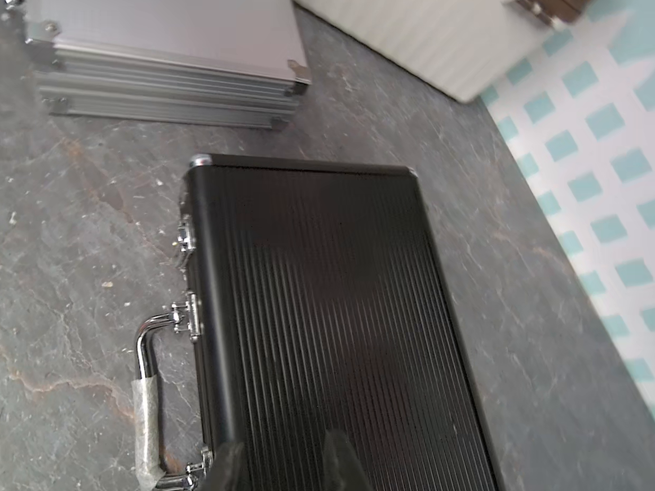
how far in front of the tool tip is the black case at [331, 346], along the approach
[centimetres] 12.9 cm in the pointing direction.
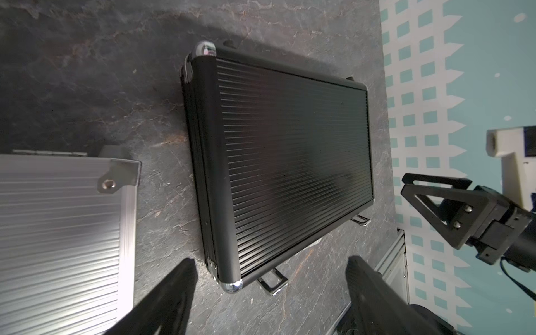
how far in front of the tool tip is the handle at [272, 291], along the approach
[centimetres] 4.8 cm in the pointing direction.
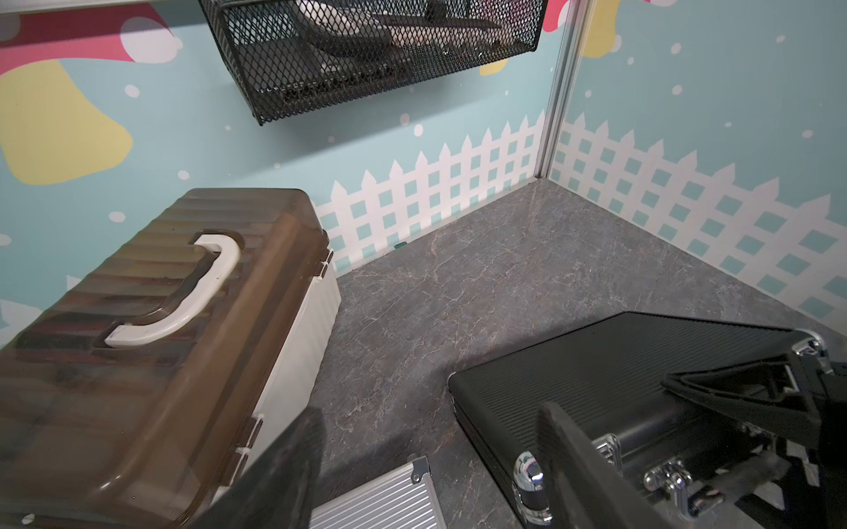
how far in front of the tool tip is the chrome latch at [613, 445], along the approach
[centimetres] 6.8 cm in the pointing direction.
